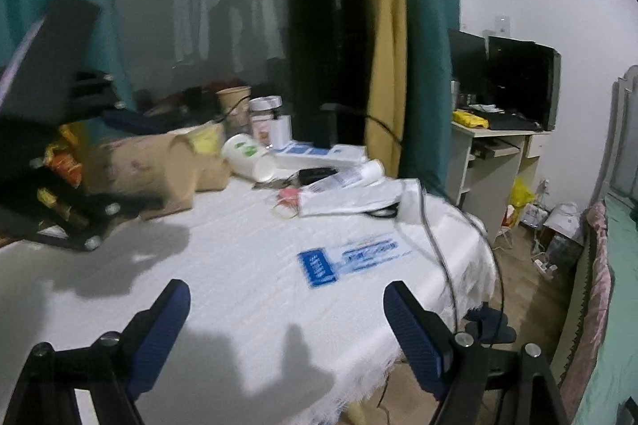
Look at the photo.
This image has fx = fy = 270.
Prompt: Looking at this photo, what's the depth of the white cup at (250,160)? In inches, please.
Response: Somewhere near 17.2in.

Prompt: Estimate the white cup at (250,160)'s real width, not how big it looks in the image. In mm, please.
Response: Approximately 64mm.

